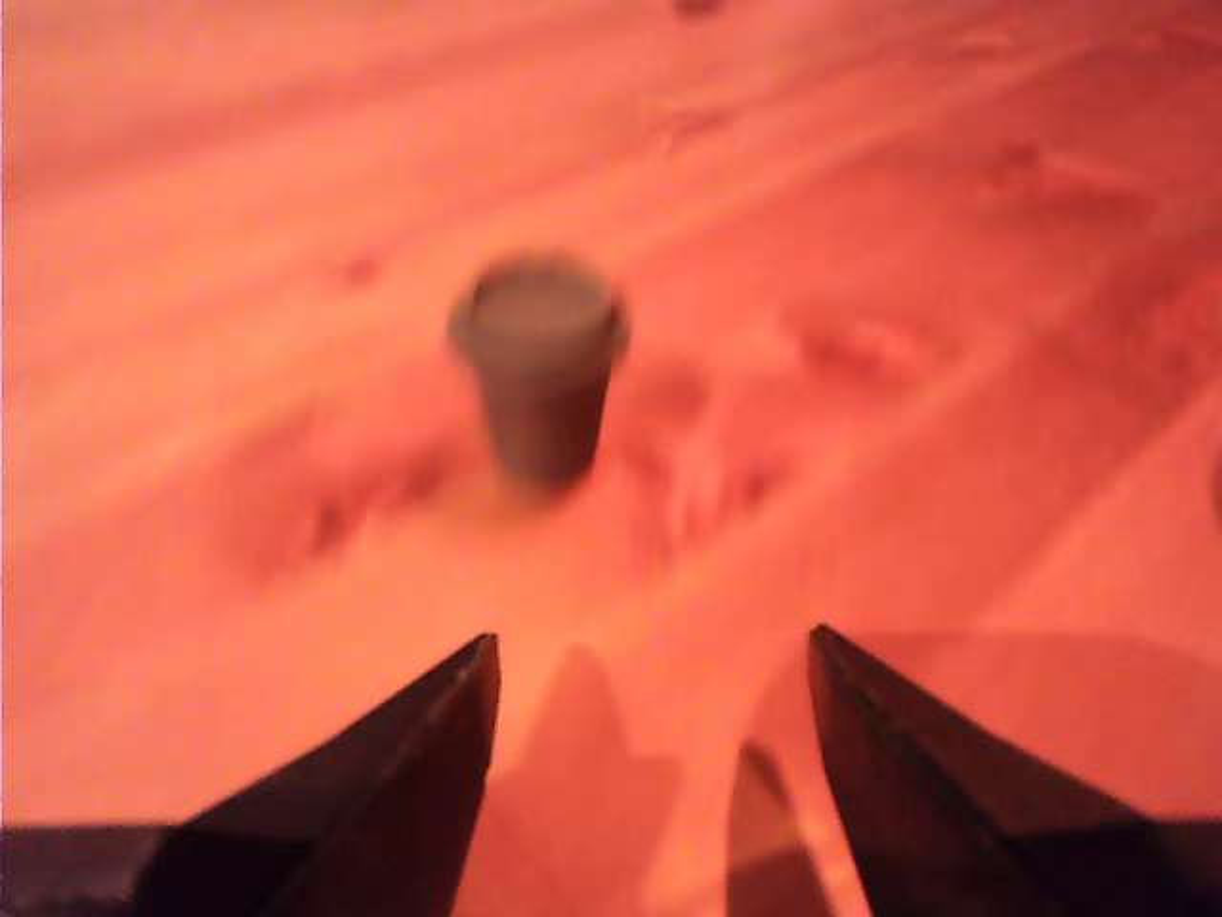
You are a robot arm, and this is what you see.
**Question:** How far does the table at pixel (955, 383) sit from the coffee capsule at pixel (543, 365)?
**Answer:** About 11.3 cm

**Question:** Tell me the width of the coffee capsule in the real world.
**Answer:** About 3.2 cm

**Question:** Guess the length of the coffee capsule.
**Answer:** About 4.6 cm

